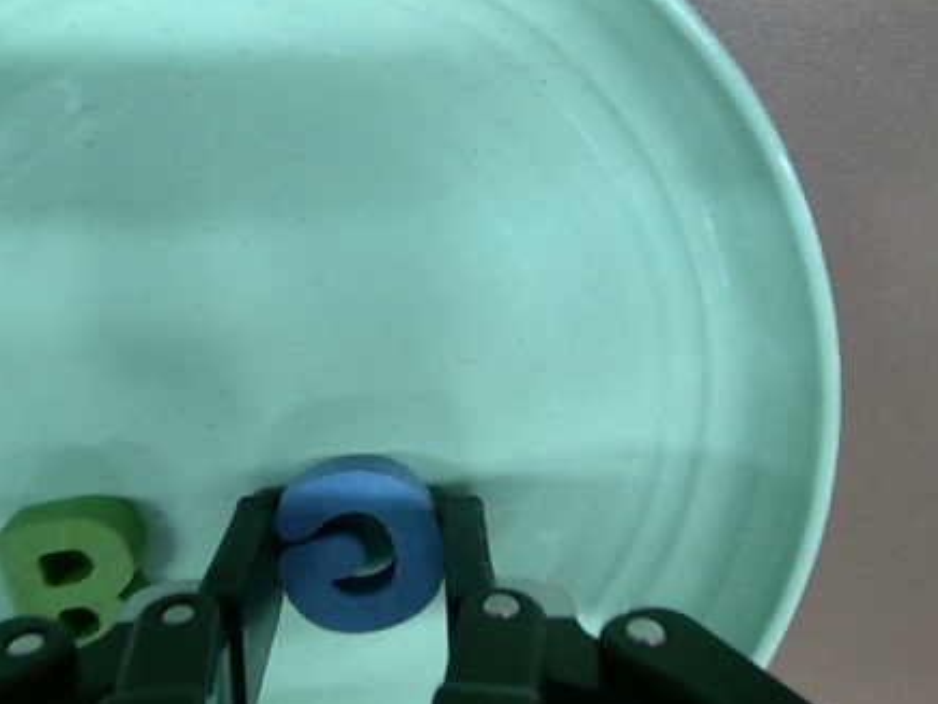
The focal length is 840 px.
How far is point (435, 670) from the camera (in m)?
0.162
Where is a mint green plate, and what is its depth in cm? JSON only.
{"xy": [366, 104], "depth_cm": 14.1}
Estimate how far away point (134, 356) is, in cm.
14.9
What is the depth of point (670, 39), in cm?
12.2
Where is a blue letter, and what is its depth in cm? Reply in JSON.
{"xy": [349, 547], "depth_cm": 14.9}
